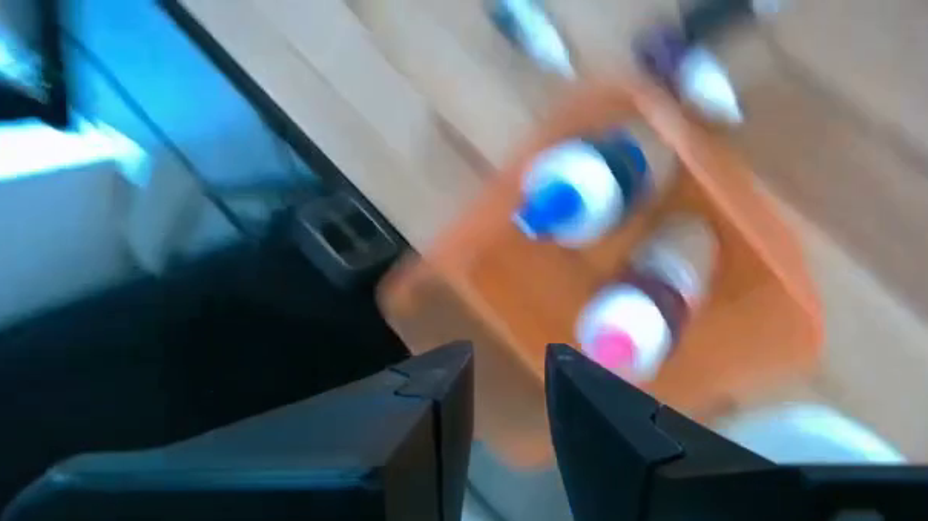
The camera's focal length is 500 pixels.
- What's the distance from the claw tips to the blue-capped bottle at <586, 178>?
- ~7.9 cm
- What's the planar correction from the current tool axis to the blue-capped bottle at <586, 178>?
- right: 2.8 cm, then up: 2.8 cm
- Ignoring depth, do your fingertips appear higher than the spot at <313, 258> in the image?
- no
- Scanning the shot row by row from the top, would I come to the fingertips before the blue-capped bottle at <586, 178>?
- no
